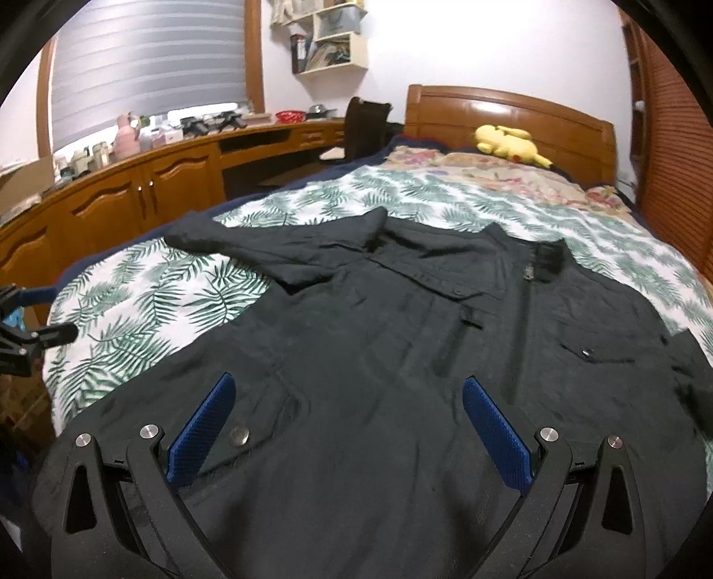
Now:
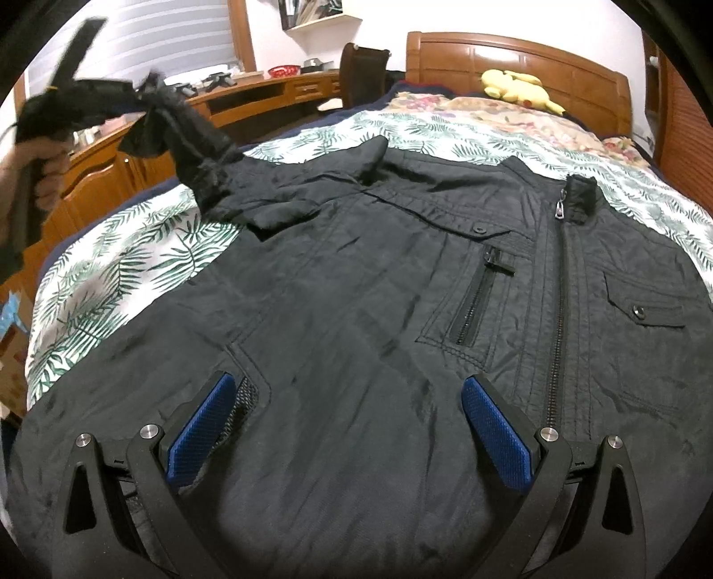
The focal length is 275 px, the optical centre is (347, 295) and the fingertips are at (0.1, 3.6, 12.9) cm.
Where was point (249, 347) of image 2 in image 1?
[290, 375]
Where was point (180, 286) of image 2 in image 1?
[222, 325]
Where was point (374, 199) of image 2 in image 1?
[377, 265]
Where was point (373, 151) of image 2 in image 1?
[375, 223]
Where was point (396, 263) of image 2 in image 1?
[394, 318]
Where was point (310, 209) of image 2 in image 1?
[327, 272]
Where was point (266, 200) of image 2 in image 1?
[288, 258]
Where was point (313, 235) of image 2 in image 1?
[331, 293]
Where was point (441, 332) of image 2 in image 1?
[427, 369]
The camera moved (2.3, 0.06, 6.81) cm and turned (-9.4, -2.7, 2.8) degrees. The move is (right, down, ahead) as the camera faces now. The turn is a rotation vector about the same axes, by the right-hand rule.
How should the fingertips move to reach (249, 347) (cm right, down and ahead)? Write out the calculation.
Same point in image 1: (290, 375)
Lens distortion: small
With the camera's turn undone = (290, 375) rotated by (9.4, 2.7, -2.8) degrees = (308, 330)
Shift in x = 308 − 249 = 59 px
Pixels from centre = 308 − 347 = -39 px
Depth = (focal length × move right − pixels from centre × move ahead) / shift = (275 × 2.3 − (-39) × 6.81) / 59 = (632.5 − (-265.59)) / 59 = 898.09 / 59 = 15.2 cm
Right of the camera ≈ -5.8 cm
Down from the camera ≈ 3.0 cm
Offset = (right, down, depth) − fingertips = (-5.8, 3.0, 15.2) − (0.1, 3.6, 12.9) = (-5.9, -0.6, 2.3) cm
Is that point where the fingertips would close? no
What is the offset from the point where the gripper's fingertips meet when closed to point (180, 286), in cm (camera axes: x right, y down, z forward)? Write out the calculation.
Same point in image 1: (222, 325)
Lens distortion: too large to triangulate
Estimated depth ≈ 18.7 cm
Right of the camera ≈ -13.2 cm
Down from the camera ≈ -0.7 cm
Offset = (right, down, depth) − fingertips = (-13.2, -0.7, 18.7) − (0.1, 3.6, 12.9) = (-13.3, -4.3, 5.8) cm
Is that point where the fingertips would close? no
